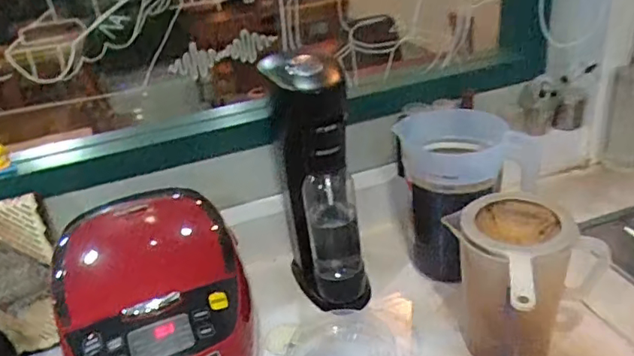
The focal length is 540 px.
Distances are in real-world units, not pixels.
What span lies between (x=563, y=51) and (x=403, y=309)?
571 millimetres

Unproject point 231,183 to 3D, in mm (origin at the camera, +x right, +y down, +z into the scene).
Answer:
(-156, 10, 984)

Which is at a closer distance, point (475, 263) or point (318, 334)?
point (475, 263)

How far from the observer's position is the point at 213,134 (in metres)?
0.932

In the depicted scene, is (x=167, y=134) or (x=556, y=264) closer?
(x=556, y=264)

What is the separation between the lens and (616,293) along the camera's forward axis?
824 mm

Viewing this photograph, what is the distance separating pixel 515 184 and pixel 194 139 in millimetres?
651

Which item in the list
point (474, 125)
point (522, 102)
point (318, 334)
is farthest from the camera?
point (522, 102)

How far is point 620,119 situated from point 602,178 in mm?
138

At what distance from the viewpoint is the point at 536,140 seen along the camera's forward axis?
1.088 m

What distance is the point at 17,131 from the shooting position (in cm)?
134.1

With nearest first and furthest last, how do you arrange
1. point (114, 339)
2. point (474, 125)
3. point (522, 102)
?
point (114, 339) → point (474, 125) → point (522, 102)

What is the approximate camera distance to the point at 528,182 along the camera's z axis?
3.646 ft

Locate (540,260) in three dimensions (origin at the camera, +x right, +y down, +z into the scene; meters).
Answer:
(0.268, 0.099, 0.642)

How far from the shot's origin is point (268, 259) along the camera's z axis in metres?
1.022

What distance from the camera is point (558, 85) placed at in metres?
1.058

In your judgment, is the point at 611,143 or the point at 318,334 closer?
the point at 318,334

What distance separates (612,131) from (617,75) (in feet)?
0.427

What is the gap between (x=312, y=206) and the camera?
84.5cm

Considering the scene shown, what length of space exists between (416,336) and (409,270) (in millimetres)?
147

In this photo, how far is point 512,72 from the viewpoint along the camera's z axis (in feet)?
4.148

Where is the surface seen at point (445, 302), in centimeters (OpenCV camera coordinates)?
(21.0, 20.4, 88.0)

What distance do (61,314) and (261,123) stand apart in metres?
0.411
